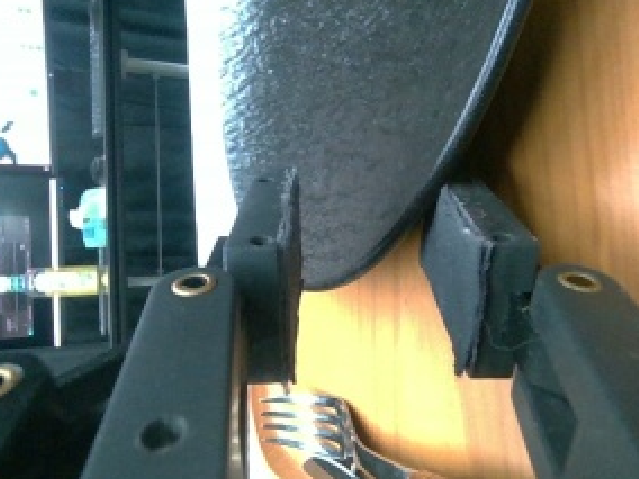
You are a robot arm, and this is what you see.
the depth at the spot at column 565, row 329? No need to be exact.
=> 6 centimetres
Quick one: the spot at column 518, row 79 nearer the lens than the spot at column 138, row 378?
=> no
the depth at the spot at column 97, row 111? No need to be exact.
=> 142 centimetres
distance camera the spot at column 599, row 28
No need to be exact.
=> 8 centimetres
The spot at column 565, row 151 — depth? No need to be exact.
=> 9 centimetres
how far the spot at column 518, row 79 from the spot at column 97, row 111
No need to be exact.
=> 152 centimetres
